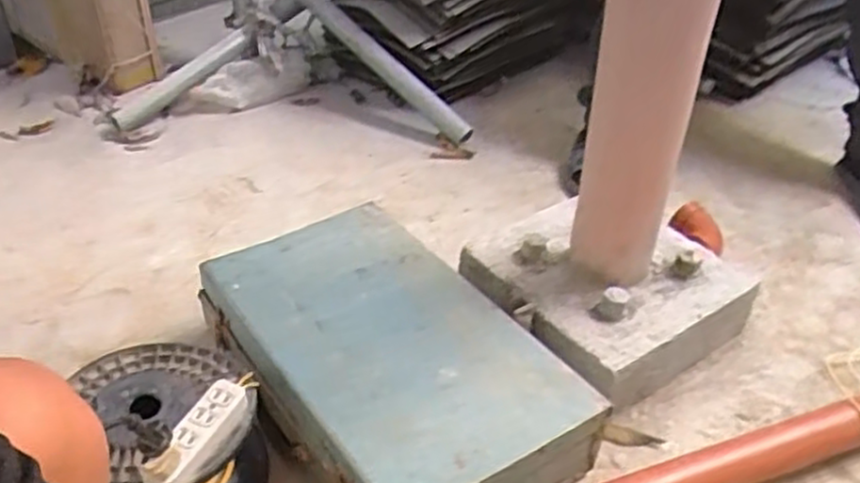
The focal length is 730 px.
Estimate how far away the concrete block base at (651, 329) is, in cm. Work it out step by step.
Endpoints: (460, 255), (758, 283)
Physical size: about 43.0 cm
Size in pixels = sqrt((758 - 460)^2 + (283 - 255)^2) = 299 px
Distance = focal length * physical size / size in pixels = 730 * 43.0 / 299 = 105.0 cm
